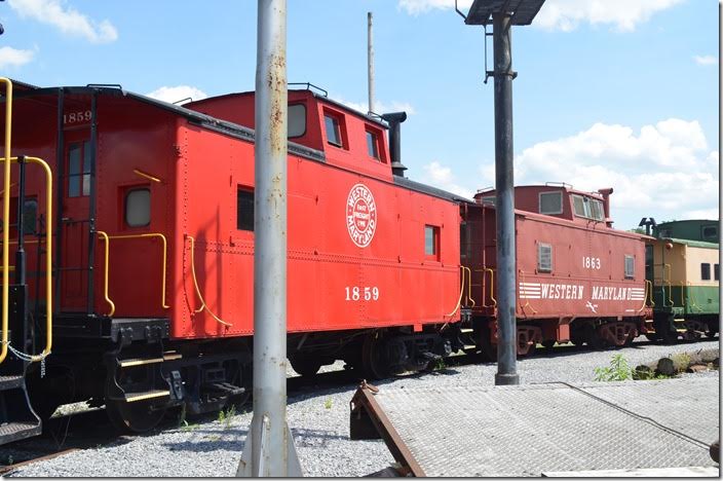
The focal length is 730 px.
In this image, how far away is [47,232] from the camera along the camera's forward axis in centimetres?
588

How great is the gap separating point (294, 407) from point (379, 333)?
122 inches

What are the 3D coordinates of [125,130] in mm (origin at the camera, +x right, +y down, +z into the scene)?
(-2598, -1217, 8000)

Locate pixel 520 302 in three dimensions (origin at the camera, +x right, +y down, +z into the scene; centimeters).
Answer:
(340, 133, 1555)

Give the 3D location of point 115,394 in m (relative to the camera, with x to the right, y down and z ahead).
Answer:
(-2.41, 1.51, 7.12)

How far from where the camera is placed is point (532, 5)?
30.3 ft

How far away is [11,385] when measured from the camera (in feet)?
17.2

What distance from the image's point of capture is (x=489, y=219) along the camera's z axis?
15.8 meters

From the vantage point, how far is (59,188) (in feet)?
25.2

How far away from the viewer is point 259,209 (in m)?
4.71

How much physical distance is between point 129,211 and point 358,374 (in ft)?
18.7

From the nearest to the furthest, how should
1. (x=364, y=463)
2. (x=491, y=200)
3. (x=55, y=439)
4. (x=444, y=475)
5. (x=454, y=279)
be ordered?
(x=444, y=475), (x=364, y=463), (x=55, y=439), (x=454, y=279), (x=491, y=200)

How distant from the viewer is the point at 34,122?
8445 mm

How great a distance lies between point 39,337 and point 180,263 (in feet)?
4.94

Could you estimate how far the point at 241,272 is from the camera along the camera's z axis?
8.38m

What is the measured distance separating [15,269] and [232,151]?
3.19 metres

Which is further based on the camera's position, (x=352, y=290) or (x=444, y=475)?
(x=352, y=290)

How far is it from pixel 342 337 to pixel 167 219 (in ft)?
14.0

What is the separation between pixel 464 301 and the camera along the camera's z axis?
15148 mm

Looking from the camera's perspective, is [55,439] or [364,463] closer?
[364,463]

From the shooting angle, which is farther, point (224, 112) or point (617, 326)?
point (617, 326)

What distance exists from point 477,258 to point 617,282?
231 inches

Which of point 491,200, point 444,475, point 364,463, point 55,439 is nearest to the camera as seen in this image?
point 444,475
